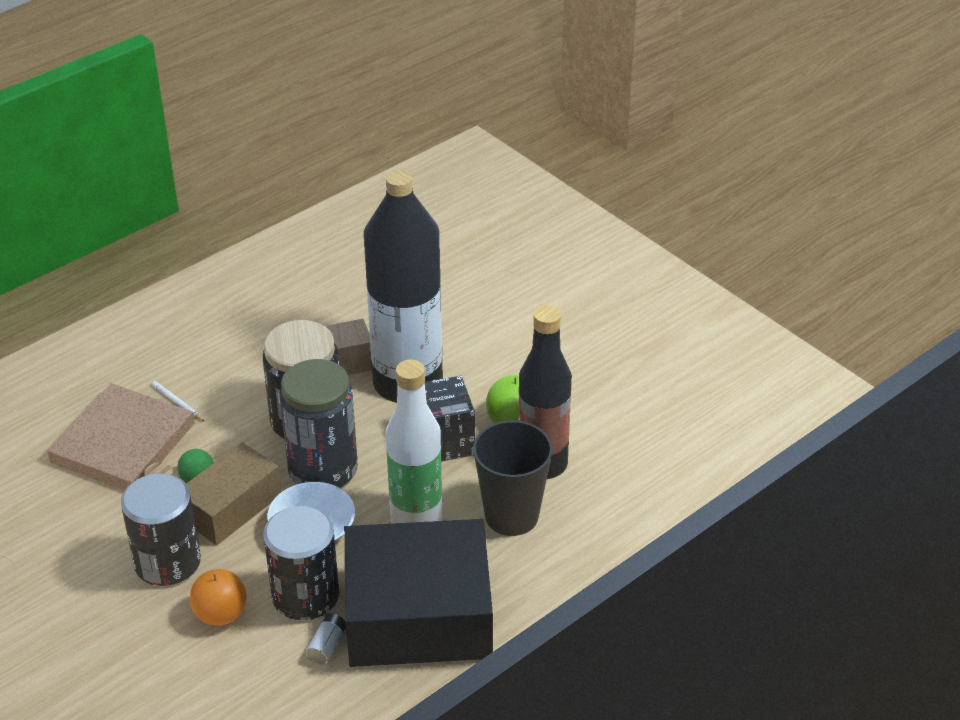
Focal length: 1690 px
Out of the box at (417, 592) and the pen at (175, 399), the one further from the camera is the pen.
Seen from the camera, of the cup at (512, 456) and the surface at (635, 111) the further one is the surface at (635, 111).
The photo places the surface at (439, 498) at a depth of 190 centimetres.
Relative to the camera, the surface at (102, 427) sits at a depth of 202 centimetres.
